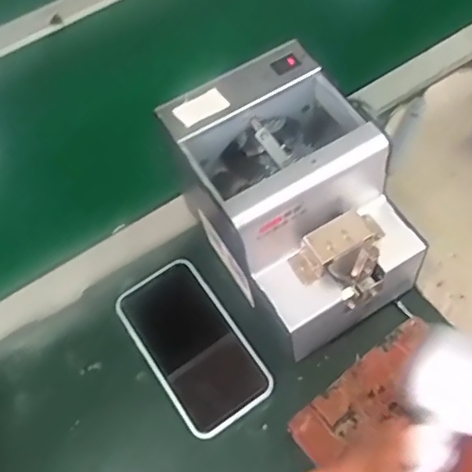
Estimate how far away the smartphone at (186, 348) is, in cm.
46.8
